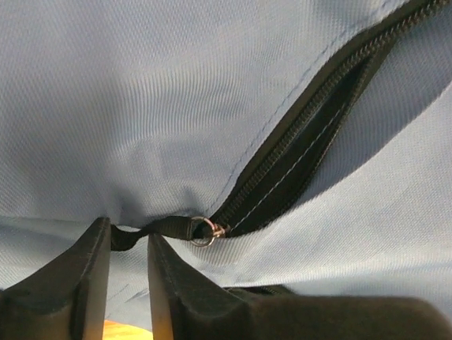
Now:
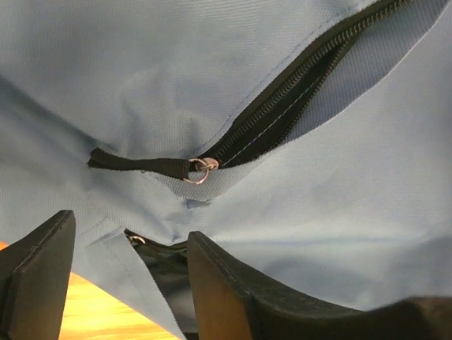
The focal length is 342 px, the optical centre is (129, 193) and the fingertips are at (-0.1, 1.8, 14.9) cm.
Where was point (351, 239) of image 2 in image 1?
[435, 266]
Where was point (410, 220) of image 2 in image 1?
out of view
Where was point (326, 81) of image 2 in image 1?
[352, 111]
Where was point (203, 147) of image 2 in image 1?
[206, 212]
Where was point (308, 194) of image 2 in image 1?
[366, 224]
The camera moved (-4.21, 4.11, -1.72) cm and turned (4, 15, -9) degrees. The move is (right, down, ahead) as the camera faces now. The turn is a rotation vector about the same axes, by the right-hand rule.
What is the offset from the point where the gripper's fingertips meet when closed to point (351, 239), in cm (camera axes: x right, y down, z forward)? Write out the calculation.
Match in image 1: (435, 266)
Lens distortion: small
Corrected for the turn = (435, 266) rotated by (-4, -15, 9) degrees = (292, 311)
Disparity in y = 311 − 239 = 72 px
Pixels from centre = 311 − 193 = 118 px
Depth = (focal length × move down − pixels from centre × move ahead) ÷ disparity = (342 × 4.11 − 118 × (-1.72)) ÷ 72 = (1405.62 − (-202.96)) ÷ 72 = 1608.58 ÷ 72 = 22.3 cm
Right of the camera ≈ 14.6 cm
Down from the camera ≈ 3.1 cm
From the fingertips = (right, down, depth) − fingertips = (14.6, 3.1, 22.3) − (-0.1, 1.8, 14.9) = (14.7, 1.3, 7.4) cm
If I closed now, would that point be between the fingertips? no
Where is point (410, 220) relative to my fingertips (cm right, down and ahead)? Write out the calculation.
Match in image 1: out of view, so can't triangulate
Depth ≈ 20.7 cm
Right of the camera ≈ 17.3 cm
Down from the camera ≈ 1.6 cm
From the fingertips = (right, down, depth) − fingertips = (17.3, 1.6, 20.7) − (-0.1, 1.8, 14.9) = (17.4, -0.2, 5.8) cm
If I closed now, would that point be between the fingertips? no
